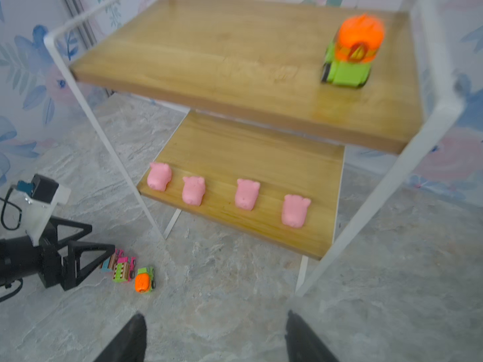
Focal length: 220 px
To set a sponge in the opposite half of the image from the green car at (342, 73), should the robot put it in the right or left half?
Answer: Left.
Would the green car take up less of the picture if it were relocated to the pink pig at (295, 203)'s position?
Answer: Yes.
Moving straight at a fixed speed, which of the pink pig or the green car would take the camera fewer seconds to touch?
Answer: The green car.
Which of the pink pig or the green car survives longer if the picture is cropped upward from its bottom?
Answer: The green car.
